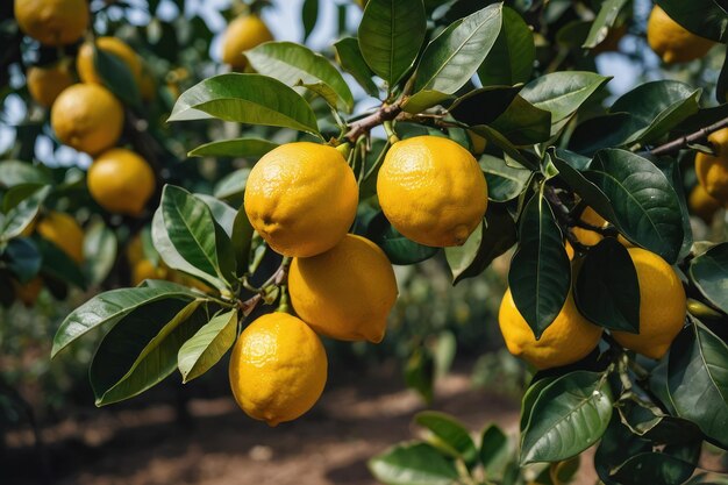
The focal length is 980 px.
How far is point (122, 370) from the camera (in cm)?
63.4
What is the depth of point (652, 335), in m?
0.630
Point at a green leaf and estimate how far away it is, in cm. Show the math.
Location: (245, 102)
Endpoints: (179, 97), (313, 112)
Size in pixels = √((313 − 179)² + (112 − 97)²) = 135 px
True size ≈ 8.5 cm
Distance = focal length × true size ÷ size in pixels = 980 × 8.5 ÷ 135 = 61.7 cm
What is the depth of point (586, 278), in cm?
63.1
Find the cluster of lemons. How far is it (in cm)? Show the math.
Location: (338, 257)
Endpoints: (238, 404), (427, 136)
Size in pixels = √((427 − 238)² + (404 − 136)²) = 328 px
True size ≈ 20.1 cm
Distance = focal length × true size ÷ size in pixels = 980 × 20.1 ÷ 328 = 60.1 cm
